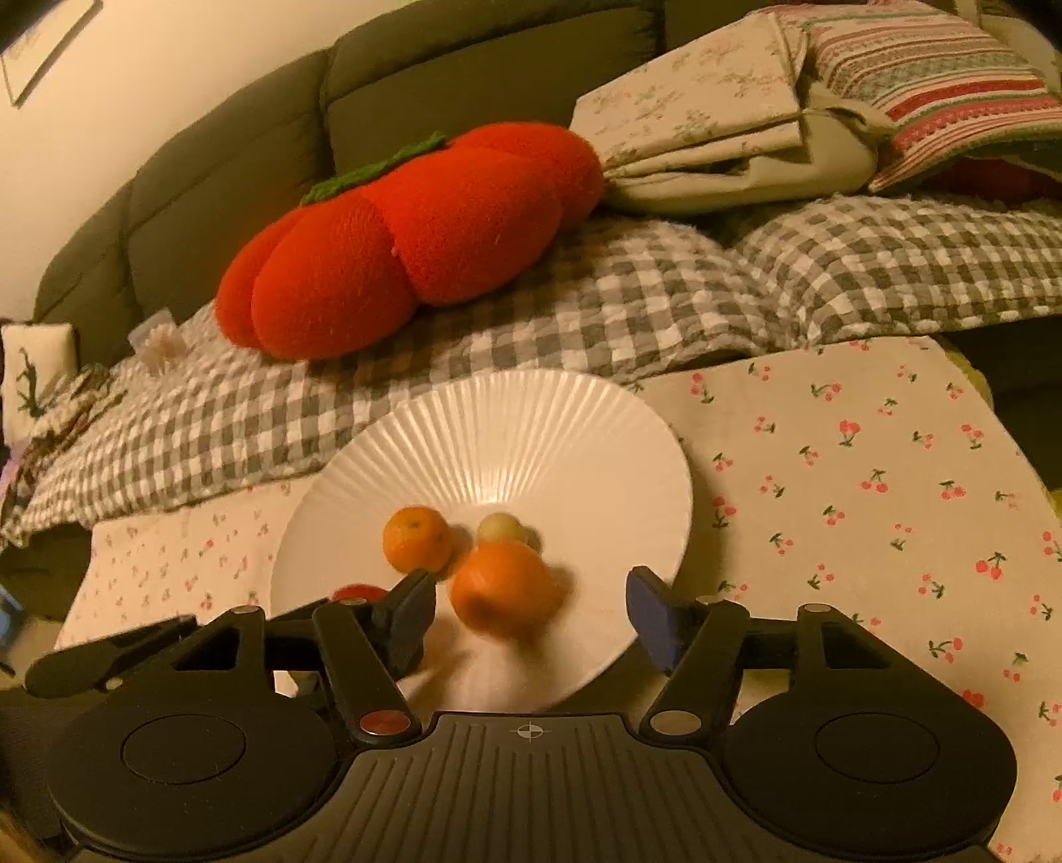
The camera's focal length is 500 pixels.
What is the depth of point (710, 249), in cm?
36.4
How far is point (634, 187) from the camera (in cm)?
41.1
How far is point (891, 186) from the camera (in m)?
0.322
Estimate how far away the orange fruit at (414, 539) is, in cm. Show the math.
True span ≈ 3.6 cm
Opposite edges: (382, 541), (453, 538)
Span in pixels = √((453 − 382)² + (541 − 538)²) = 71 px
Depth = focal length × true span ÷ span in pixels = 500 × 3.6 ÷ 71 = 25.4 cm
